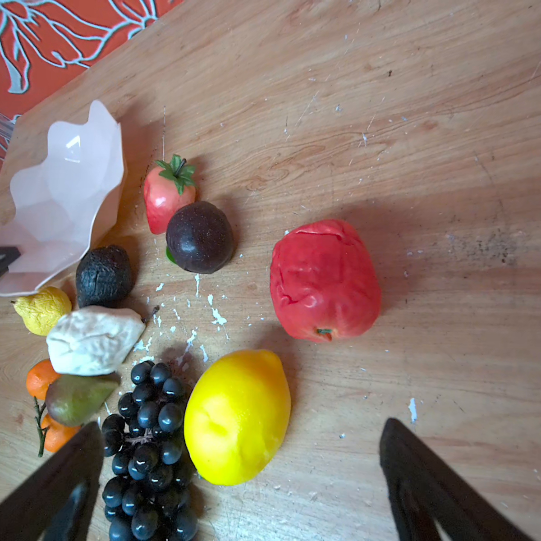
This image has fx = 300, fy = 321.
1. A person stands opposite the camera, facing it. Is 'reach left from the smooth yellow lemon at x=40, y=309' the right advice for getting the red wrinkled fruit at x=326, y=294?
yes
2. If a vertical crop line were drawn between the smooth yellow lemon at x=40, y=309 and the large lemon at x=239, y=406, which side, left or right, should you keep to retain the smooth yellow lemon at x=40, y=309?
left
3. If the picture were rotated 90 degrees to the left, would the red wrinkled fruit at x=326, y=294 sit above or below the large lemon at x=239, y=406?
above
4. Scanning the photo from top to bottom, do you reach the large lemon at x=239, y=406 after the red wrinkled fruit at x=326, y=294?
yes
